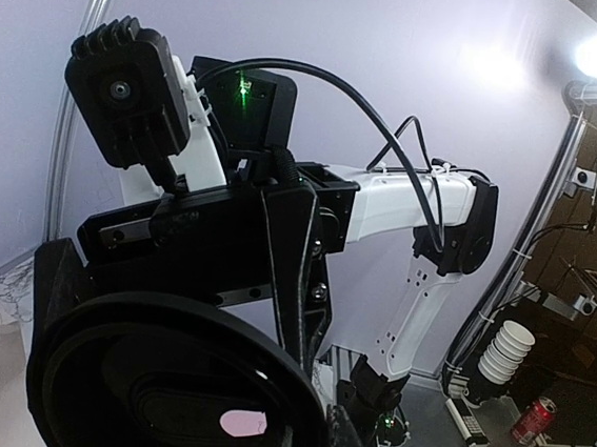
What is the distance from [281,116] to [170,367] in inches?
7.15

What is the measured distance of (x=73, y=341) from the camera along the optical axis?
0.247 feet

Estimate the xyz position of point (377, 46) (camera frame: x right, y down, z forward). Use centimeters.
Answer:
(14.4, -32.8, 59.2)

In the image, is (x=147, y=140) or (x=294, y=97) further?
(x=294, y=97)

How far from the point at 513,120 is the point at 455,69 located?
156 mm

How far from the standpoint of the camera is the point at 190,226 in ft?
0.493

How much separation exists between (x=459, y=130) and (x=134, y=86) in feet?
2.099

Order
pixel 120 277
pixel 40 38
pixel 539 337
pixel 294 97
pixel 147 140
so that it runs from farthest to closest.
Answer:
1. pixel 539 337
2. pixel 40 38
3. pixel 294 97
4. pixel 120 277
5. pixel 147 140

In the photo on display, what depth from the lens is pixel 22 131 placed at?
543 millimetres

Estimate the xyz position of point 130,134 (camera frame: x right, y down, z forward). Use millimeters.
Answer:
(-65, -35, 125)

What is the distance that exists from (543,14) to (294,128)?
58.7 cm

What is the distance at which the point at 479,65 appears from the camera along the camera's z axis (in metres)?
0.579

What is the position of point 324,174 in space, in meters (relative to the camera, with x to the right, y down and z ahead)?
(0.022, -0.041, 0.290)

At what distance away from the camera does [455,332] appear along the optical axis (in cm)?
73.7

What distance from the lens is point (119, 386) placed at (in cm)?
9.0

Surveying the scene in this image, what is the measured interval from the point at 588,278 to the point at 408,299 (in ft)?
1.756

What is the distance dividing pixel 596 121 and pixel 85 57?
82.8 centimetres

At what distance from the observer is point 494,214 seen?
14.45 inches

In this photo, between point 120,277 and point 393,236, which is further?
point 393,236

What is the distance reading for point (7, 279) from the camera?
0.540m

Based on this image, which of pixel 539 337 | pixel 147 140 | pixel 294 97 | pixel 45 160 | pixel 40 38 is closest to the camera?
pixel 147 140

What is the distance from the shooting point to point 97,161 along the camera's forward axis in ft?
2.308
